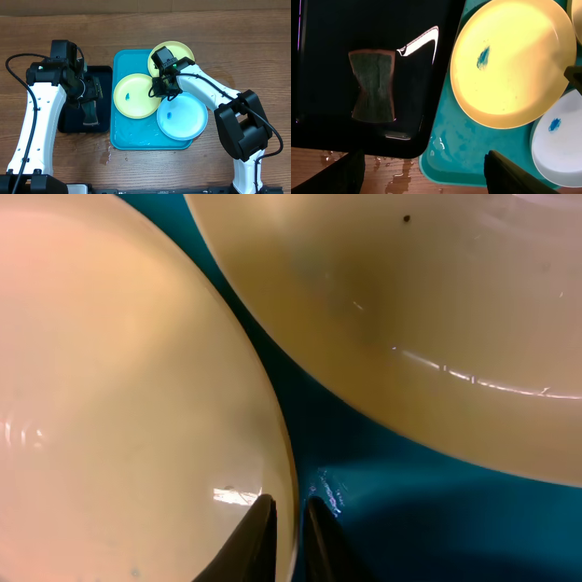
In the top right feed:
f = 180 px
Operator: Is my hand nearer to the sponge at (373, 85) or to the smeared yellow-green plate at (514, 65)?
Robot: sponge
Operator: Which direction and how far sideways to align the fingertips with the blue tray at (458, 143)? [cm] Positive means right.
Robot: 5
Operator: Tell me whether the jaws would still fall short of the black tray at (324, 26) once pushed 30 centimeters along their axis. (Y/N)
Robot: N.
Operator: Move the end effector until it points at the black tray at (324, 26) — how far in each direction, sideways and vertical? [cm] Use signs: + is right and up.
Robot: -12, 5
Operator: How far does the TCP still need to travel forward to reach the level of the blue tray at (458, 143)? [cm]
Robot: 16
